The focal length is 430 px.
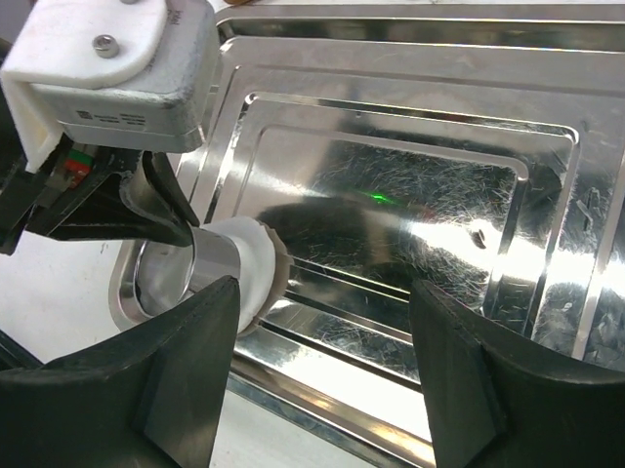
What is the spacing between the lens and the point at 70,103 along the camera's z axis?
0.115m

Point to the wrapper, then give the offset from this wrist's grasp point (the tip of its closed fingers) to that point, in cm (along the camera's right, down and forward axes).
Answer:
(253, 255), offset (-4.1, -0.4, 12.1)

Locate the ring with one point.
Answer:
[209,268]

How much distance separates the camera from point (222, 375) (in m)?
0.124

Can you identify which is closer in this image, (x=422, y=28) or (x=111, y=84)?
(x=111, y=84)

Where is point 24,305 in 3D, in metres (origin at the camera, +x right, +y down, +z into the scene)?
(-0.257, 0.064, 0.388)

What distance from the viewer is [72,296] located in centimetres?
36.1

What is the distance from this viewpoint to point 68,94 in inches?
4.37

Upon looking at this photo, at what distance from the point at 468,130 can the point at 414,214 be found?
0.057 metres

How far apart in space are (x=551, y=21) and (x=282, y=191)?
18.2 centimetres

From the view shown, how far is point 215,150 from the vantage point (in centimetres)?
32.0

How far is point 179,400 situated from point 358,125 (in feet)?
0.708

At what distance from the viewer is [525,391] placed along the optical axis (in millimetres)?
61

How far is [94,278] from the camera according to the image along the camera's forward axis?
353 millimetres

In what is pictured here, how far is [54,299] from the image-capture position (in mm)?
371

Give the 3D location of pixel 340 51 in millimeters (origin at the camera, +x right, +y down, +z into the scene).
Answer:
(19, -124, 286)

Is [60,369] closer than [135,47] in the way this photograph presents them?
Yes

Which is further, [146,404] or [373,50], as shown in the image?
[373,50]

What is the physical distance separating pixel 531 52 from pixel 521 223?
98mm
